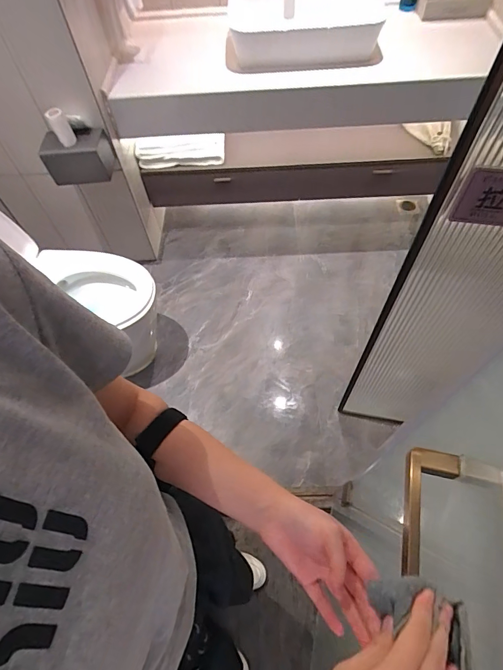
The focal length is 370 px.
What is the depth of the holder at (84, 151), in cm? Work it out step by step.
Opposite edges: (57, 108), (57, 185)
Real span ≈ 27.6 cm
Span in pixels = 185 - 108 = 77 px
Depth = focal length · real span / span in pixels = 370 · 27.6 / 77 = 132.6 cm
